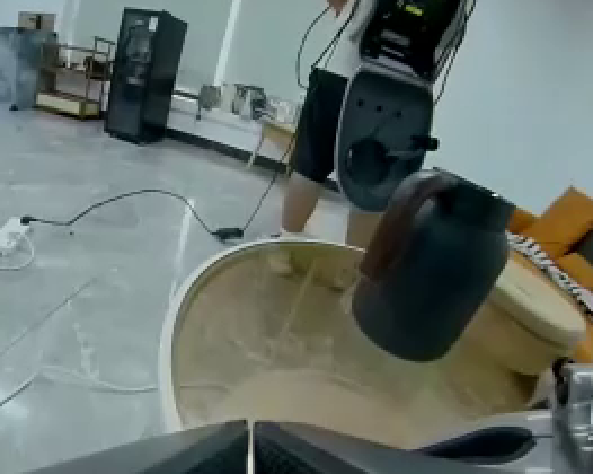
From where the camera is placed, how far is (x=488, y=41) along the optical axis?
2596 millimetres

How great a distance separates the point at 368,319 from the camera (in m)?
0.382

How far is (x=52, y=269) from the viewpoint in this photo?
3.041ft

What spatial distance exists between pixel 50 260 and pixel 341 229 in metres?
1.729

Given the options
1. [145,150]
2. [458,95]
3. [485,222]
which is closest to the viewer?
[485,222]

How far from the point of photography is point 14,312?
71.5cm

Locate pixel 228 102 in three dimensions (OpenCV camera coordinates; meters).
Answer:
(-0.596, -1.241, 2.986)

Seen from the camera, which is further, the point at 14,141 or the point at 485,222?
the point at 14,141

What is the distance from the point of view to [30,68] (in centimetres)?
259.3

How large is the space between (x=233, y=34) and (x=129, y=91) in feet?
3.779

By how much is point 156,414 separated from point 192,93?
318.2cm

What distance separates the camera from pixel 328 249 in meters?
0.602

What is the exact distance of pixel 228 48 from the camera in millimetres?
2973

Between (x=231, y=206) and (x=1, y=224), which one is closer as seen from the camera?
(x=1, y=224)

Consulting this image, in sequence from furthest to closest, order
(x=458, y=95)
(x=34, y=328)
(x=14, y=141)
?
1. (x=458, y=95)
2. (x=14, y=141)
3. (x=34, y=328)

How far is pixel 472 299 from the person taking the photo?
0.340 meters

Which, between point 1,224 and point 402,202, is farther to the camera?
point 1,224

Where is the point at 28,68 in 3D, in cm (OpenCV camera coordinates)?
(-256.8, -172.9, 257.0)

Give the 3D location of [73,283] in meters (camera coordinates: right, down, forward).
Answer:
(-0.688, 0.138, 0.911)

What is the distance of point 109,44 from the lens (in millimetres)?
2790

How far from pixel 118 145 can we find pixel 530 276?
2714 mm

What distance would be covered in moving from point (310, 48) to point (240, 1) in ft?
2.608

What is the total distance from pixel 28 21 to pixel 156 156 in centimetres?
252.2
